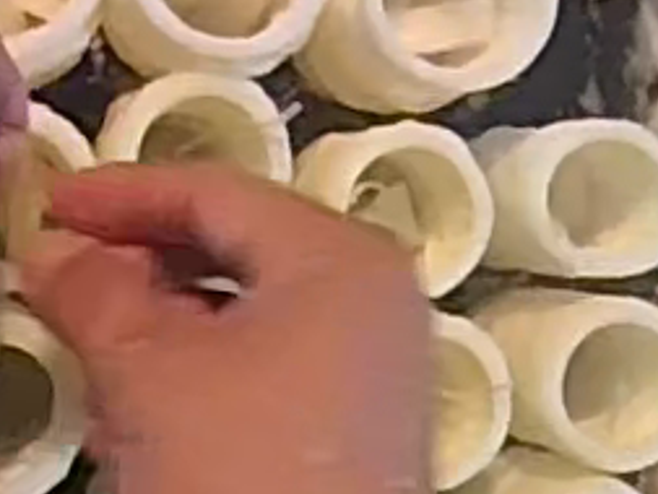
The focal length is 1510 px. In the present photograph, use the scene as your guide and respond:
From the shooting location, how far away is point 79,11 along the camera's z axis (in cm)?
41.2

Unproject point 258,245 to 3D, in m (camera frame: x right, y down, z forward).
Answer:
(-0.016, 0.000, 0.340)

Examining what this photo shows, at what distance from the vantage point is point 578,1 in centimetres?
54.6

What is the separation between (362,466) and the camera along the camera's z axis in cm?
31.0

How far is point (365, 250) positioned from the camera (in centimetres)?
32.7

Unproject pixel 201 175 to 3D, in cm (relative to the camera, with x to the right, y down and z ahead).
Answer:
(-2.9, -1.7, 35.1)

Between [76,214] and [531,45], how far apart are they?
148 mm

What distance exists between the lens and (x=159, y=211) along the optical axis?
35.6 cm

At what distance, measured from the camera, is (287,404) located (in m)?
0.311

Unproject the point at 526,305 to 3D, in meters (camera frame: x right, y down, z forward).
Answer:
(0.062, 0.018, 0.473)

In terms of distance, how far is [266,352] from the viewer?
12.53 inches

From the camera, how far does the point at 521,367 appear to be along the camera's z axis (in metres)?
0.448

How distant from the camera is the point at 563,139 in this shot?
443mm
